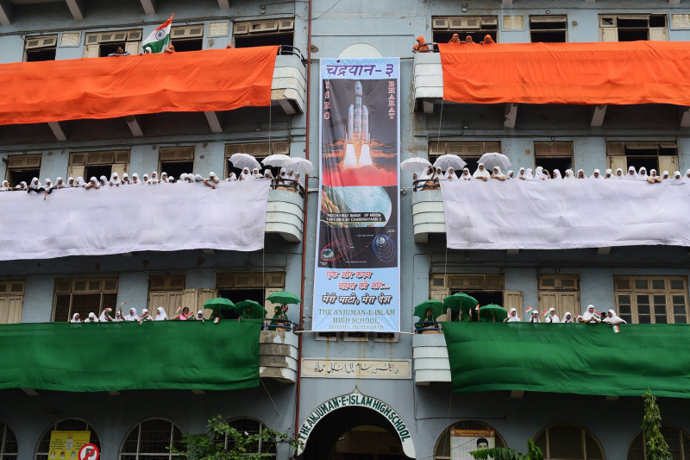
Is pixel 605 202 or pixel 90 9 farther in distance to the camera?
pixel 90 9

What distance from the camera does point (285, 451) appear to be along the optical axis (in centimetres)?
2005

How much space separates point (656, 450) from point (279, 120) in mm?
13488

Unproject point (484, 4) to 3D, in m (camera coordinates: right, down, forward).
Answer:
(4.17, -6.74, 23.86)

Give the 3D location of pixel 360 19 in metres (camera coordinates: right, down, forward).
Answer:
(0.45, -6.28, 23.80)

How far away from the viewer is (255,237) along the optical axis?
20891 millimetres

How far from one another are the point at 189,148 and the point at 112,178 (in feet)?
8.11

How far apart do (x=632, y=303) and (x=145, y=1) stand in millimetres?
16828

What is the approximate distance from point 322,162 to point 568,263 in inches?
284

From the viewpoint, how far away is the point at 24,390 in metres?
21.5

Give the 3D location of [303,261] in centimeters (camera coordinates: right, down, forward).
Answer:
(-113, 84, 2155)

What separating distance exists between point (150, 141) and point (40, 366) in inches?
285

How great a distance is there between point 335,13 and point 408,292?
8.82 metres

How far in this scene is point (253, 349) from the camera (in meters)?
19.5

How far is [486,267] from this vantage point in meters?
21.4

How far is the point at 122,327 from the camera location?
2031cm

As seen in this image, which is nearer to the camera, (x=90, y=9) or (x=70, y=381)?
(x=70, y=381)

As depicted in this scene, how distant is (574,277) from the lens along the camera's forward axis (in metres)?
21.3

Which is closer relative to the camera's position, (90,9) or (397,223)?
(397,223)

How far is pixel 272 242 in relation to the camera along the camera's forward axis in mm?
21938

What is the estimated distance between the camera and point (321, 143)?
73.5 ft
